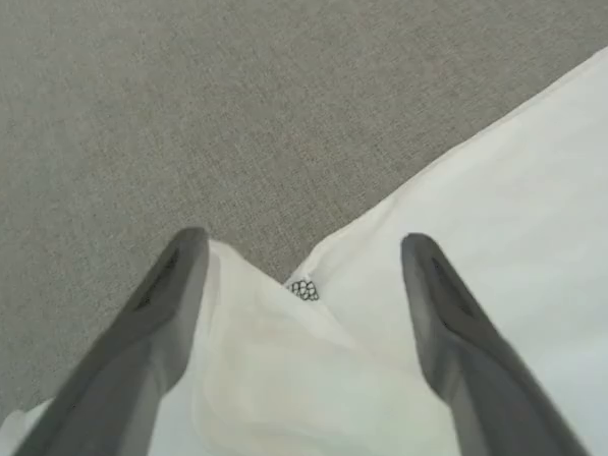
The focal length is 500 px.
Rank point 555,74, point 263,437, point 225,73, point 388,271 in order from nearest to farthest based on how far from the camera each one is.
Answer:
point 263,437
point 388,271
point 555,74
point 225,73

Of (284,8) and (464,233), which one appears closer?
(464,233)

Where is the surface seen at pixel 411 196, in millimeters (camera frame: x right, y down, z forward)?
(42, -12, 199)

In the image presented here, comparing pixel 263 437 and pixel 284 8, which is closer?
pixel 263 437

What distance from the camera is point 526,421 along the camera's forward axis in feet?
0.221

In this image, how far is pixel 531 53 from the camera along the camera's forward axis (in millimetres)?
227

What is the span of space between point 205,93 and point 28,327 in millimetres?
136

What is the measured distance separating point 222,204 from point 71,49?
0.155m

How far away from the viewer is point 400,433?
0.157 meters

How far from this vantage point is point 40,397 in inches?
7.75

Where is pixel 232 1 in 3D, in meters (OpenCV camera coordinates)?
(-0.040, -0.129, 0.275)

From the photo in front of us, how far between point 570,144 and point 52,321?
0.743 ft

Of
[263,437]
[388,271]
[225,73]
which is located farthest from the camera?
[225,73]

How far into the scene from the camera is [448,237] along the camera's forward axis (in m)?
0.190

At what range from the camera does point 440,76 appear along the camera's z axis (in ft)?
0.748

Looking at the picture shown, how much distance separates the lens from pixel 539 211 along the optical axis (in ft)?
0.626

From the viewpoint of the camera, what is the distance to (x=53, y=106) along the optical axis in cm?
26.6

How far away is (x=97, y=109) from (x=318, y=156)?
0.127m

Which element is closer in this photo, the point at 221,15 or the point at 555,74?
the point at 555,74

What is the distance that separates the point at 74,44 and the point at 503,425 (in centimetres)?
30.4

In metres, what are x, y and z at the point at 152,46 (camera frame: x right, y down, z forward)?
(-0.085, -0.102, 0.272)

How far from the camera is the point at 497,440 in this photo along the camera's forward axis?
2.65 inches

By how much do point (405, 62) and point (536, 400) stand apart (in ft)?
0.636
